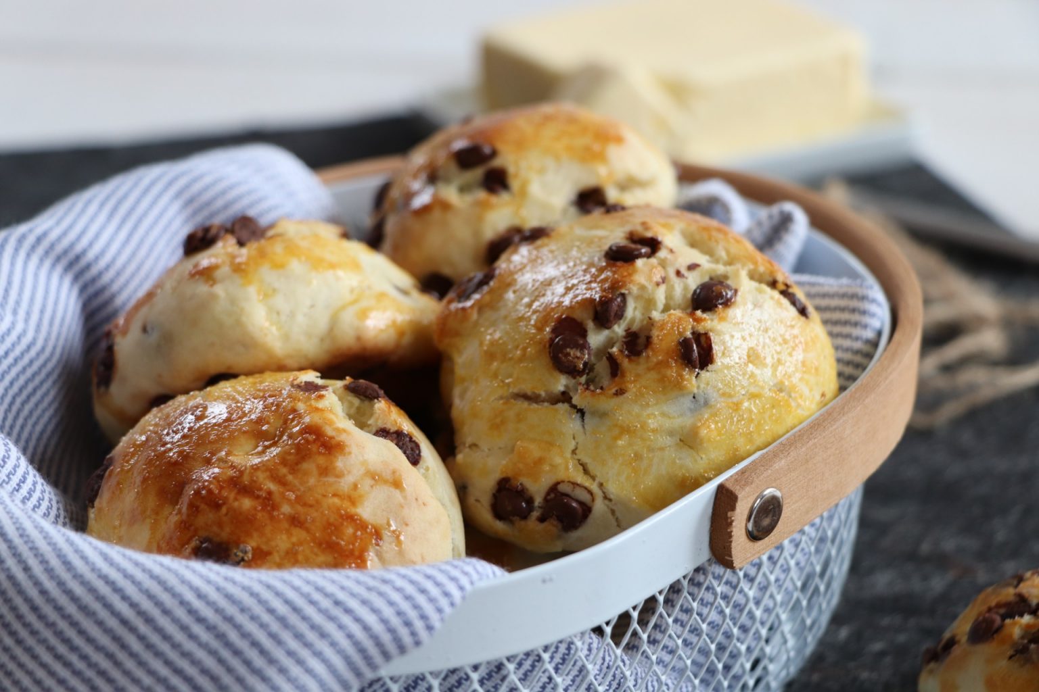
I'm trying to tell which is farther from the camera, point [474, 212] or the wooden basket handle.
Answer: Point [474, 212].
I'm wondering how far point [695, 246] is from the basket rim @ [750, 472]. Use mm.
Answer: 70 mm.
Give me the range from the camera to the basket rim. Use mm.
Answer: 332 mm.
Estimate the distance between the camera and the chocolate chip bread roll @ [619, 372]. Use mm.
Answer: 353 mm.
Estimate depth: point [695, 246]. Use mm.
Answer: 383 mm.
